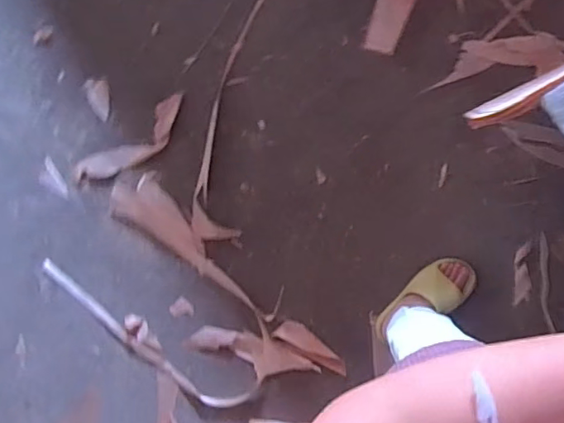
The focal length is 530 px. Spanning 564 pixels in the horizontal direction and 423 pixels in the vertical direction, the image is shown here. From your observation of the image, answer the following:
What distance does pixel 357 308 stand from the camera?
121.5 cm

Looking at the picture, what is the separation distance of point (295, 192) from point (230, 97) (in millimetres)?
274

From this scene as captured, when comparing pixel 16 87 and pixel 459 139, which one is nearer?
pixel 459 139

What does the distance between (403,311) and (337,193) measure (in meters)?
0.308

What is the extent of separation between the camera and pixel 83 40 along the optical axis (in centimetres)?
140.4

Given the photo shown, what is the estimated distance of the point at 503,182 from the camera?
1.158 meters

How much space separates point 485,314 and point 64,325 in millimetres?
1029

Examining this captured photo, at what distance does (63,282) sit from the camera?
1.376 m

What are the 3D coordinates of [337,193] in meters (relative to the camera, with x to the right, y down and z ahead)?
(0.130, -0.041, 1.225)

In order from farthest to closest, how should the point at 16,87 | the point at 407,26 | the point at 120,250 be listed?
the point at 16,87 → the point at 120,250 → the point at 407,26

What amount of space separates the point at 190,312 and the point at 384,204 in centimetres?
53.0

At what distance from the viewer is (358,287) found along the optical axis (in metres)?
1.217

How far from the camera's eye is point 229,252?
127.8cm

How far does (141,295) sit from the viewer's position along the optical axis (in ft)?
4.346

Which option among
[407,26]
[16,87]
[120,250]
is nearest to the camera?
[407,26]

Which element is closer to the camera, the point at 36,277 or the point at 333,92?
the point at 333,92

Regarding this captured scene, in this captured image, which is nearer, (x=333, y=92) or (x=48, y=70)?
(x=333, y=92)

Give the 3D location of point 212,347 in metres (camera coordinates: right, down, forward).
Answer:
(-0.164, 0.324, 1.282)

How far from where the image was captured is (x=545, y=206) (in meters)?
1.136

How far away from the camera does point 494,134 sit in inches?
45.25

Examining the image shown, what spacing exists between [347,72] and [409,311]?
1.834 ft

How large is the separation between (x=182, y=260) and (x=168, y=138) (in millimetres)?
291

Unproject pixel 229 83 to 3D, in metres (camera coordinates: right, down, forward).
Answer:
(-0.121, -0.302, 1.277)
